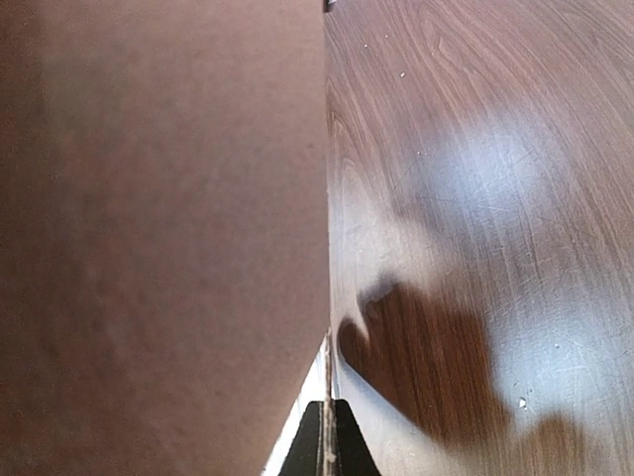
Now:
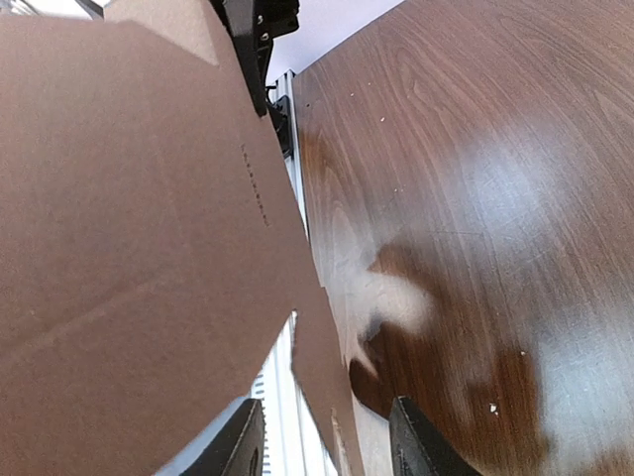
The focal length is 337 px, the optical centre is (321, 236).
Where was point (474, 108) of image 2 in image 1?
[508, 75]
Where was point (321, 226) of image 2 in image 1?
[328, 185]
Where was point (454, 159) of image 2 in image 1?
[486, 126]
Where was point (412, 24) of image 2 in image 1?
out of view
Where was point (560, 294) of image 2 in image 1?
[597, 286]
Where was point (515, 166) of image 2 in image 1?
[554, 143]
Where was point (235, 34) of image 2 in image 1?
out of view
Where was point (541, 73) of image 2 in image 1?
[581, 51]
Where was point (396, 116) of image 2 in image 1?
[419, 73]
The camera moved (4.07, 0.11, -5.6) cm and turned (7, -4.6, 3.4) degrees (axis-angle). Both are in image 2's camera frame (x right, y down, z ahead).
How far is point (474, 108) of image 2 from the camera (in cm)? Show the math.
In image 1: (508, 75)
Lens distortion: too large to triangulate
Estimated depth ~ 39.0 cm
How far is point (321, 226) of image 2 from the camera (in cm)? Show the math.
In image 1: (328, 185)
Lens distortion: small
With the camera's turn undone = (328, 185) rotated by (-7, 4.6, -3.4) degrees = (353, 225)
Disparity in x = 353 - 321 = 32 px
Pixels from centre = 353 - 321 = 32 px
Depth = (focal length * move right - pixels from centre * move ahead) / disparity = (337 * 4.07 - 32 * (-5.6)) / 32 = (1371.59 - (-179.2)) / 32 = 1550.79 / 32 = 48.5 cm
